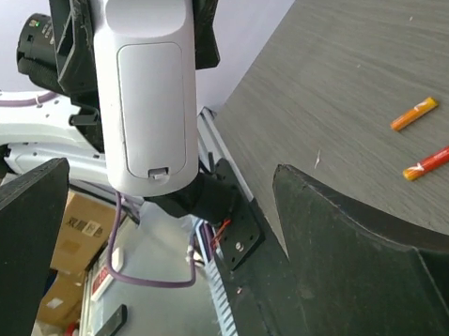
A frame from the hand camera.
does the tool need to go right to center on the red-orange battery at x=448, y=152 Yes
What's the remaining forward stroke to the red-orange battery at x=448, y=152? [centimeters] 8.9 cm
